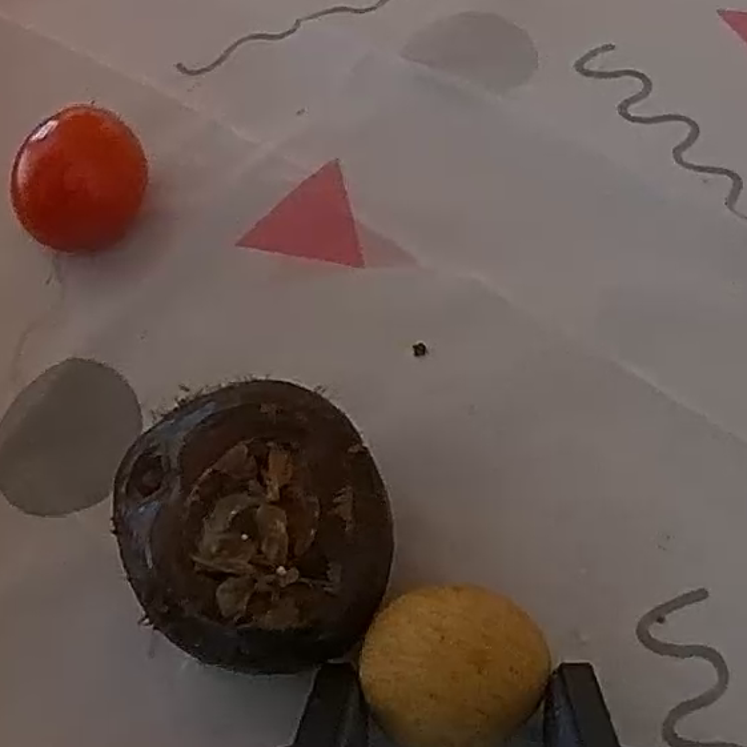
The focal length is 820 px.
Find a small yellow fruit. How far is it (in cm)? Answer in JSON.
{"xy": [460, 661], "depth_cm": 10.6}
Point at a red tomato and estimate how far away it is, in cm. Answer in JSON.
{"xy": [80, 179], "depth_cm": 13.6}
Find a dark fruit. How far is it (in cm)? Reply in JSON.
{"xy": [253, 527], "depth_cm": 11.0}
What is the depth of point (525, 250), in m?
0.15
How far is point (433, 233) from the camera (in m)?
0.15
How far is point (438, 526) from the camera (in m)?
0.13
